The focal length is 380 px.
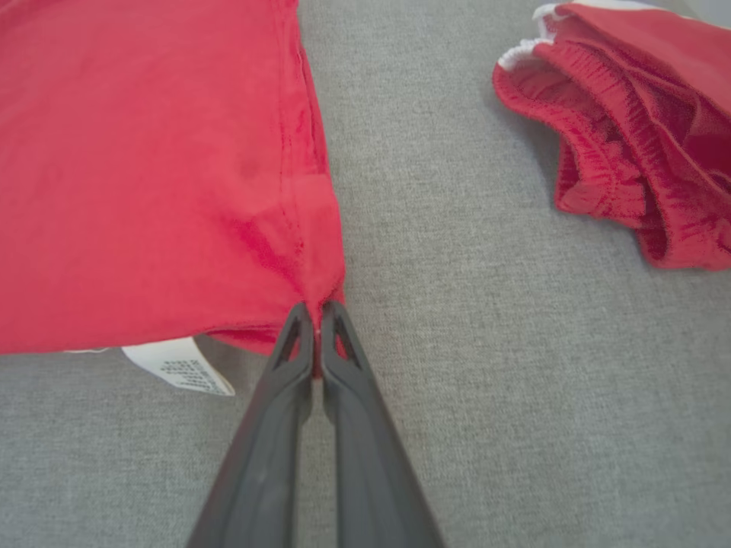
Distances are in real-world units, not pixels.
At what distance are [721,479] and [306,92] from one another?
0.821 ft

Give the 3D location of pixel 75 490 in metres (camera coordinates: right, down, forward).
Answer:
(-0.110, 0.082, 0.124)

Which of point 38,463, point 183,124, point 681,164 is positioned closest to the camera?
point 38,463

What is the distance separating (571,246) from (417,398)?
0.10 m

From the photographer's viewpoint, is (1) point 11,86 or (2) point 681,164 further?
(1) point 11,86

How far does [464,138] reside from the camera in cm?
20.3

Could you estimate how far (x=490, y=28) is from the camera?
0.25 meters

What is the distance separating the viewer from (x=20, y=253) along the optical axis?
0.533 ft

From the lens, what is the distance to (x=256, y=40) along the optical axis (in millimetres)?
230

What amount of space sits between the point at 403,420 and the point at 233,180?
0.429ft

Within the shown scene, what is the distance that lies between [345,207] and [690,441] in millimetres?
168

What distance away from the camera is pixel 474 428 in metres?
0.14

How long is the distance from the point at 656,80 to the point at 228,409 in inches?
8.25

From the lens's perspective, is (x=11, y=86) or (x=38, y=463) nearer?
(x=38, y=463)

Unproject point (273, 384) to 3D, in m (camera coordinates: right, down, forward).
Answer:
(-0.019, 0.022, 0.073)

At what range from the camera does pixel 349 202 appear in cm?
18.0

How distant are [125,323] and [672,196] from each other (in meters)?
0.23

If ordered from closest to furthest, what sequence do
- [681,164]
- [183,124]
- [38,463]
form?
[38,463] < [681,164] < [183,124]

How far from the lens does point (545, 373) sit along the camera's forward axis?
0.497 feet

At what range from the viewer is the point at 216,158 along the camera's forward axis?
0.19 meters

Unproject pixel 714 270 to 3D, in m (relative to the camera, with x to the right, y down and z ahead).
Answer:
(0.151, -0.001, 0.171)

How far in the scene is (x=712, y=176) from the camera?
0.15 meters

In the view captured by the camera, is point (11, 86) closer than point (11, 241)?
No
